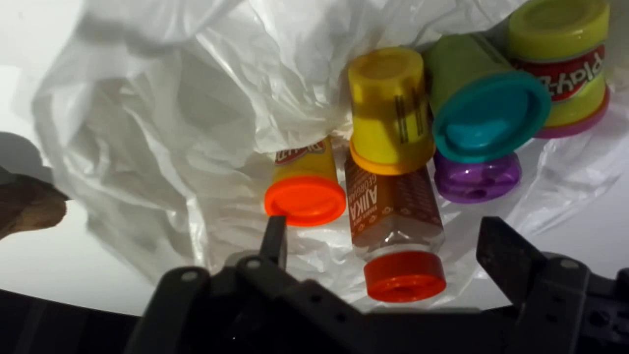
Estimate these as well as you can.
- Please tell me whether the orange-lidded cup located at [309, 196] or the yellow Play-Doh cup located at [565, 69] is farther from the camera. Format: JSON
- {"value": "orange-lidded cup"}
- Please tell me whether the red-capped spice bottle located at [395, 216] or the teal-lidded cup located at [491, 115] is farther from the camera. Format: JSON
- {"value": "red-capped spice bottle"}
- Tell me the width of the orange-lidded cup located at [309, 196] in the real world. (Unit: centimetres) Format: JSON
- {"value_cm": 4.5}
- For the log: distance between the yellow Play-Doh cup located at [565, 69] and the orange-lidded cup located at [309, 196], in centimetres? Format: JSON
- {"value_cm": 14.0}
